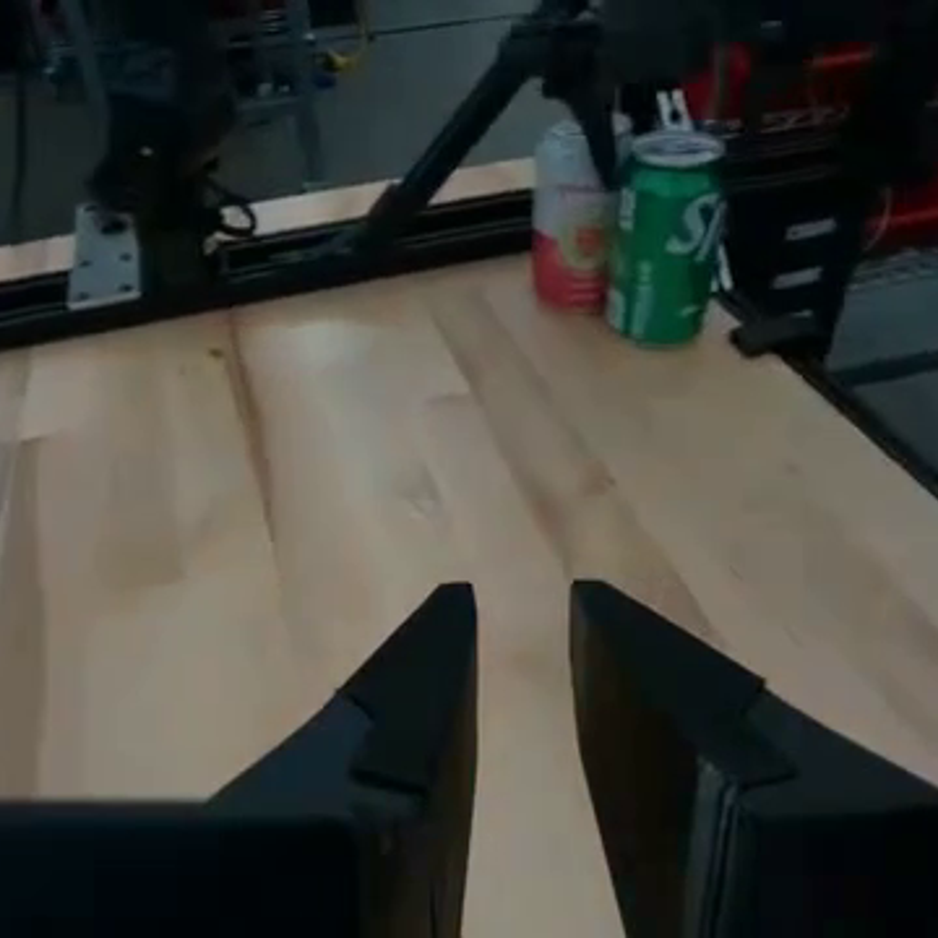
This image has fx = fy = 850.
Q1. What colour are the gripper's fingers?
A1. Black

Q2. What would the silver-white can @ (571, 222) measure tip to tip? Answer in cm.
A2. Probably 12.4 centimeters.

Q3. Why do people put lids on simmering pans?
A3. A lid keeps in heat and moisture so food cooks faster.

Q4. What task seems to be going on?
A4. Unclear, perhaps reaching for a drink can

Q5. Longest visible extent of the green can @ (663, 235)? Answer in cm.
A5. About 13.2 centimeters.

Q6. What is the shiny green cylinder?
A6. It is a soda can that looks like Sprite.

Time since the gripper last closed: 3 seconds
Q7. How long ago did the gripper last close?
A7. The gripper last closed 3 seconds ago.

